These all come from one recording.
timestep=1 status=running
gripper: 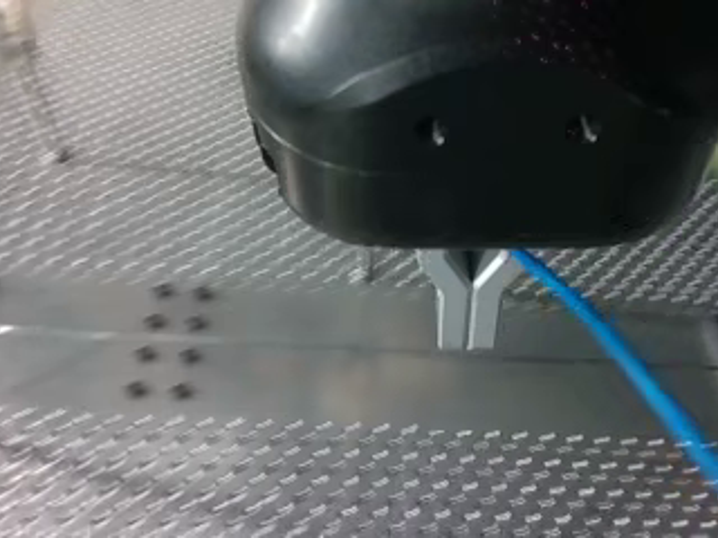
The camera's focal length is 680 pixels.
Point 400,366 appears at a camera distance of 511 mm.
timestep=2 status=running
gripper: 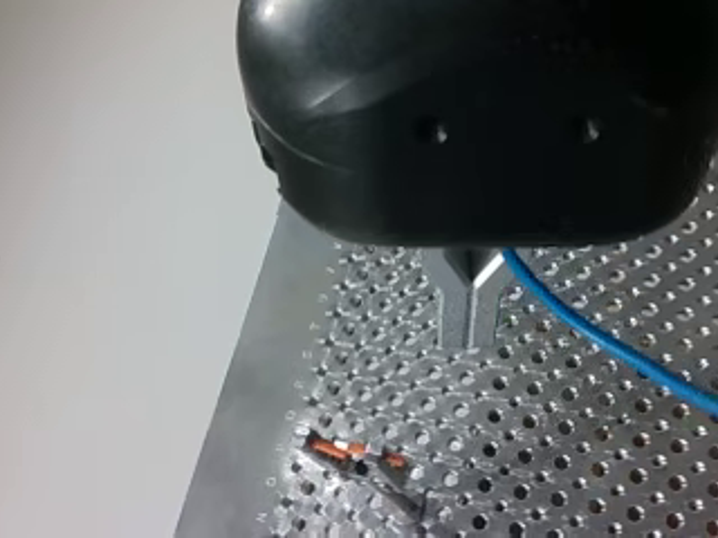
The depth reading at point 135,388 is 450 mm.
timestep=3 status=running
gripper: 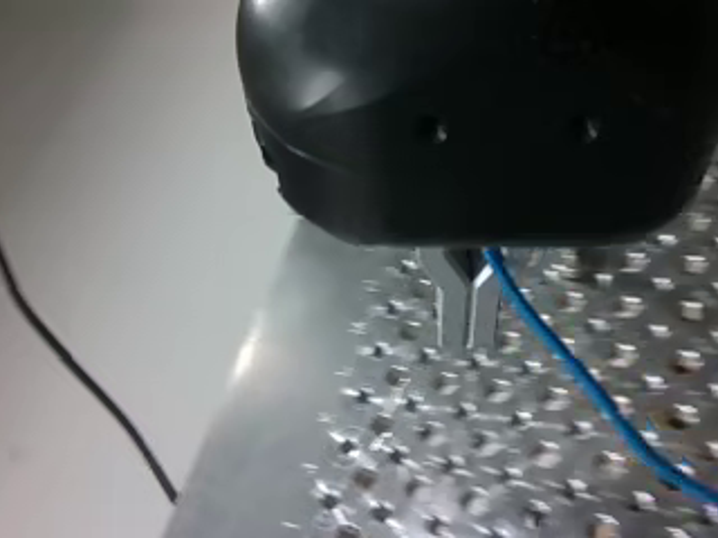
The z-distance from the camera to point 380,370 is 262 mm.
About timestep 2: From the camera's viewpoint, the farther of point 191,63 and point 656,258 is point 191,63.
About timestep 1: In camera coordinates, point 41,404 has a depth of 479 mm.
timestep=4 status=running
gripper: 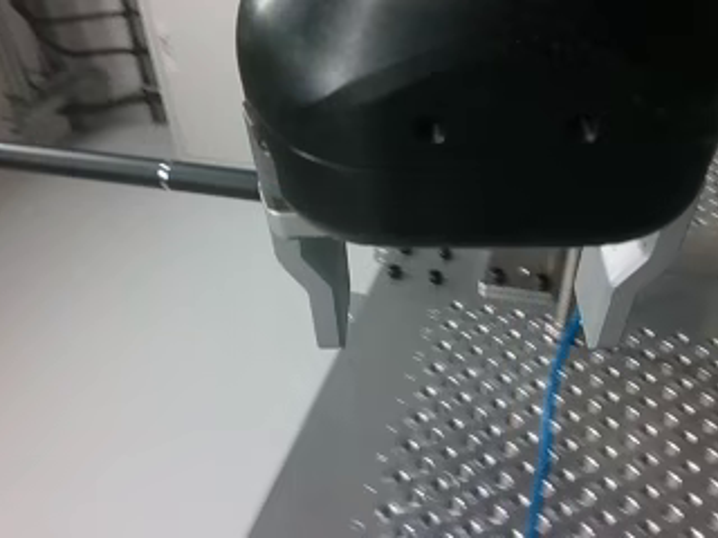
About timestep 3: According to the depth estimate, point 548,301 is 253 mm from the camera.
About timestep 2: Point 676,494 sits 349 mm from the camera.
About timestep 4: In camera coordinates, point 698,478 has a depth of 326 mm.
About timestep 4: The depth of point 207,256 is 543 mm.
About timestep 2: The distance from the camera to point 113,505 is 418 mm.
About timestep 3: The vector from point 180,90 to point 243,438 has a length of 249 mm.
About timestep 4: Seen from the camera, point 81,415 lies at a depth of 398 mm.
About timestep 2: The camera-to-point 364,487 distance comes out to 386 mm.
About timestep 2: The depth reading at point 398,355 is 419 mm.
